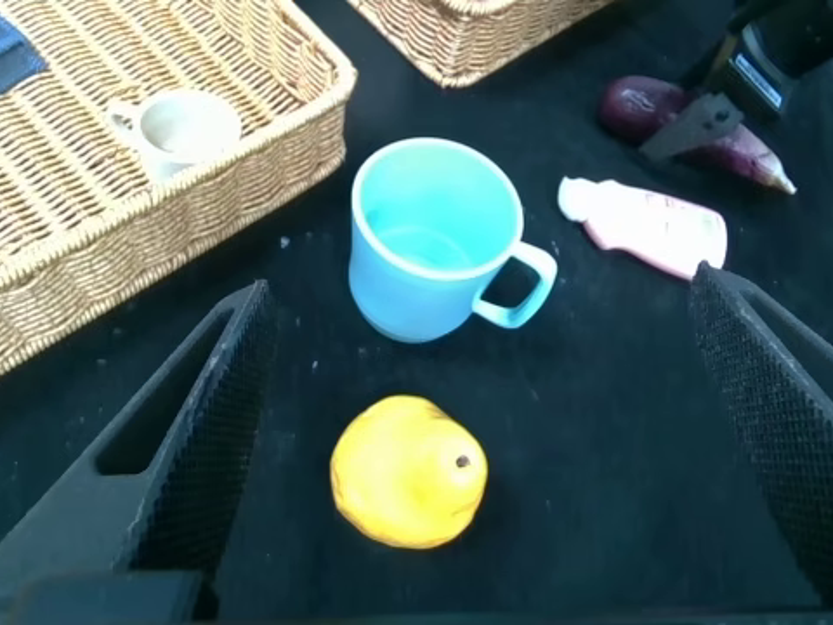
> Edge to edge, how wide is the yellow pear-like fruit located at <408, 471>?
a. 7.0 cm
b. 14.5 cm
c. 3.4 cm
a
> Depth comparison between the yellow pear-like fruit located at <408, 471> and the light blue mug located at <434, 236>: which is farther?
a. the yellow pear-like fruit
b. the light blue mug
b
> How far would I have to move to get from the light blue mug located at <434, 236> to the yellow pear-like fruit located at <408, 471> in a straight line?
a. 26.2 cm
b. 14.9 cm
b
